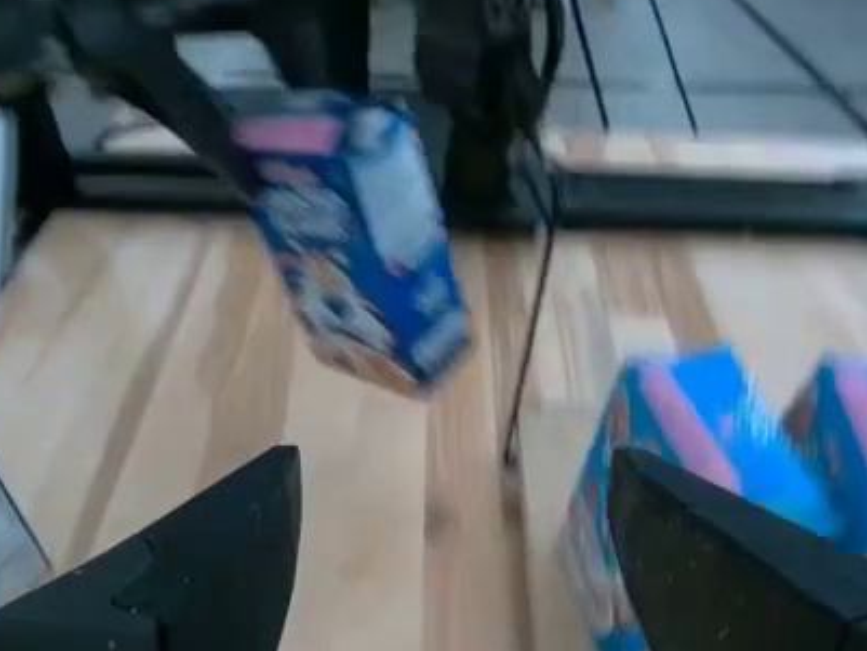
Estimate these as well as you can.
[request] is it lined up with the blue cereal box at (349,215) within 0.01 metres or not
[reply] No
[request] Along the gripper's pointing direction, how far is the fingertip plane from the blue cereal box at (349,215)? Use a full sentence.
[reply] The approach-axis offset between the TCP and the blue cereal box at (349,215) is 17.8 centimetres.
